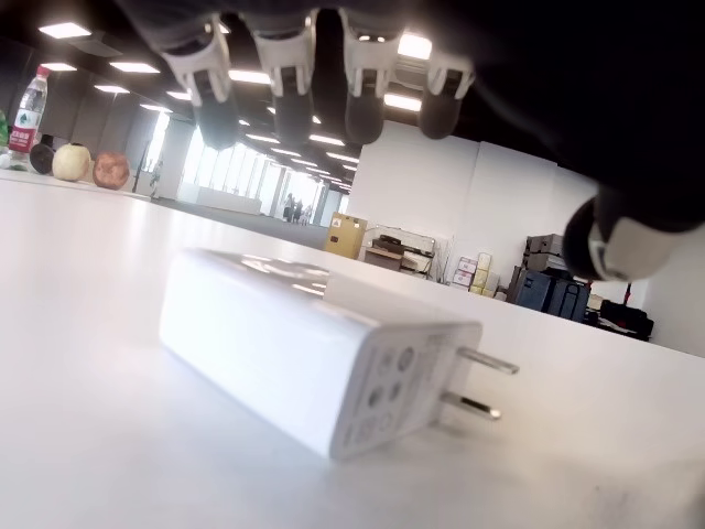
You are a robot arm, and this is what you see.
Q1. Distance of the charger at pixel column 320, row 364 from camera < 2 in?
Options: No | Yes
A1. No

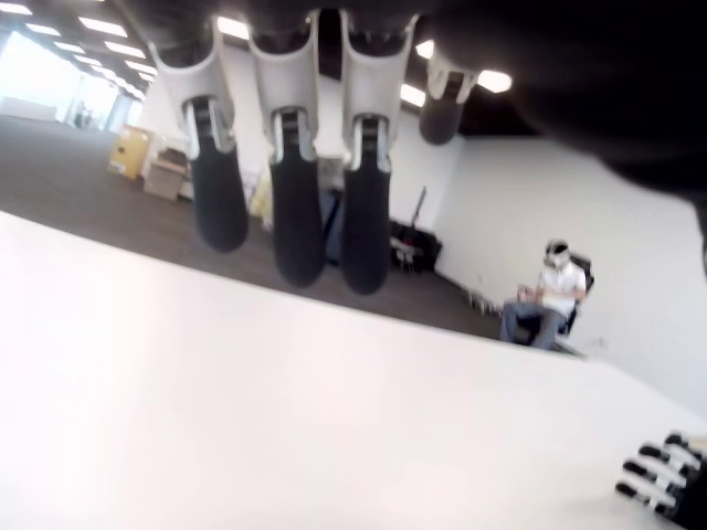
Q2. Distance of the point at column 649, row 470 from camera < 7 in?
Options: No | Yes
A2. No

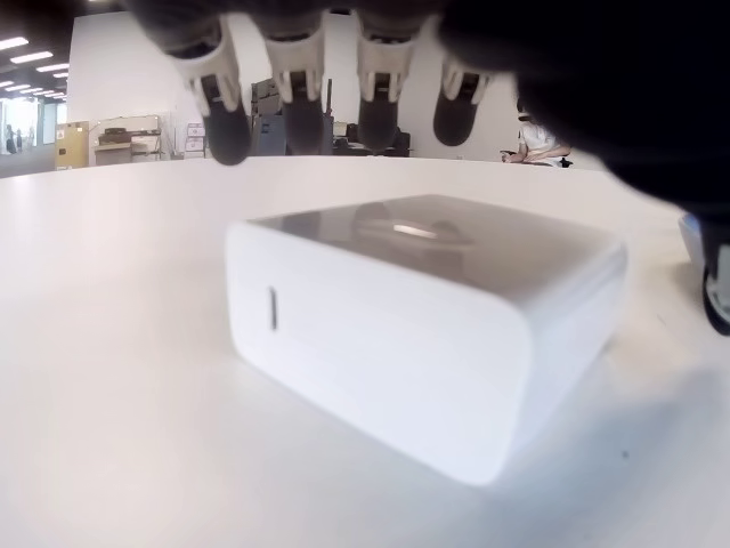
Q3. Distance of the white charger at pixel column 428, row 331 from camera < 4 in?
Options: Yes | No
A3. Yes

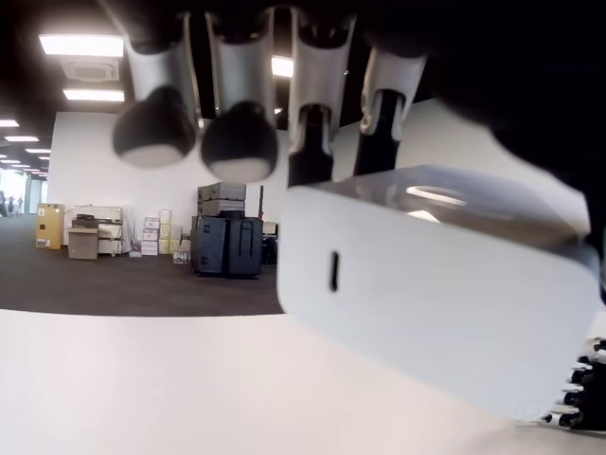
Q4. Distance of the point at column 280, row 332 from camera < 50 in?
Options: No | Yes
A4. Yes

